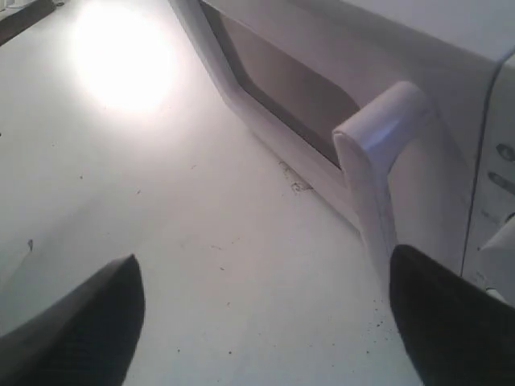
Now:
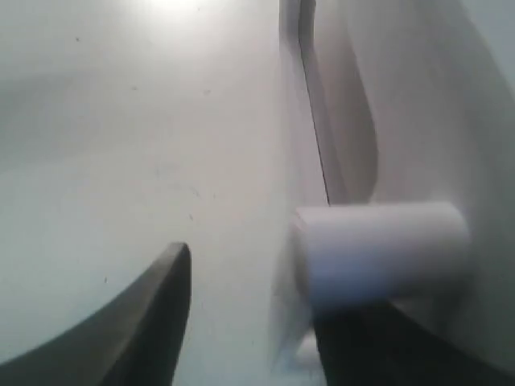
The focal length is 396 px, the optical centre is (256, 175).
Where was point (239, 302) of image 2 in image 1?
[260, 316]
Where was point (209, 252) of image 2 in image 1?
[223, 287]
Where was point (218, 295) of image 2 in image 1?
[242, 318]
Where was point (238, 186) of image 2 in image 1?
[230, 227]
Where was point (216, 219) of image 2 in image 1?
[221, 259]
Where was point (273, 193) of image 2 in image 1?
[258, 221]
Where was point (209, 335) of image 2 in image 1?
[245, 352]
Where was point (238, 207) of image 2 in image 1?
[235, 242]
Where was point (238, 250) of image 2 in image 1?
[246, 276]
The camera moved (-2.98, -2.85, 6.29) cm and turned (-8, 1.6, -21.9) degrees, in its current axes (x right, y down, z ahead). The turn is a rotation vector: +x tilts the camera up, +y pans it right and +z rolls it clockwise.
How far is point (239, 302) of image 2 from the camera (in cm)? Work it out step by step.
Match in image 1: (260, 316)
Lens distortion: small
Without the rotation = (260, 316) rotated by (8, -1.6, 21.9) degrees = (208, 247)
Parallax in y = 247 - 302 = -55 px
Pixels from centre = 247 - 175 = 72 px
Depth = (focal length * move down - pixels from centre * move ahead) / parallax = (396 * (-2.85) - 72 * 6.29) / (-55) = (-1128.6 - 452.88) / (-55) = -1581.48 / (-55) = 28.8 cm
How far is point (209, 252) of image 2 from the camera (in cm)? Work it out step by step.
Match in image 1: (223, 287)
Lens distortion: small
Without the rotation = (223, 287) rotated by (8, -1.6, 21.9) degrees = (185, 209)
Parallax in y = 209 - 252 = -43 px
Pixels from centre = 209 - 175 = 34 px
Depth = (focal length * move down - pixels from centre * move ahead) / parallax = (396 * (-2.85) - 34 * 6.29) / (-43) = (-1128.6 - 213.86) / (-43) = -1342.46 / (-43) = 31.2 cm
